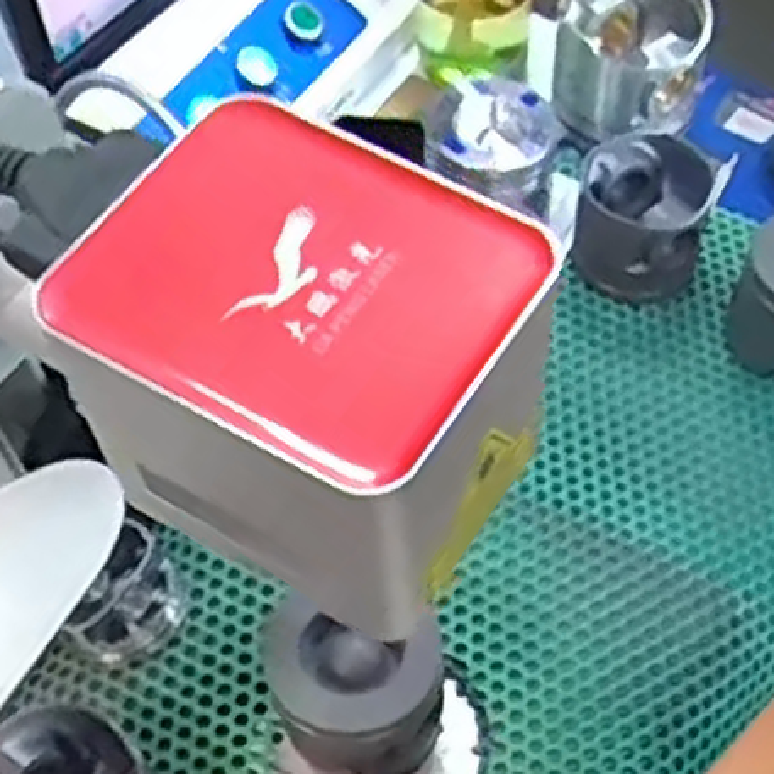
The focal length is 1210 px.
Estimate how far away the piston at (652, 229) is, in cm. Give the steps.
Edges: (669, 134), (610, 297)
Physical size ≈ 11.9 cm
Size in the image = √((669 - 610)² + (297 - 134)²) = 173 px
Depth = focal length × physical size / size in the image = 1210 × 11.9 / 173 = 83.2 cm
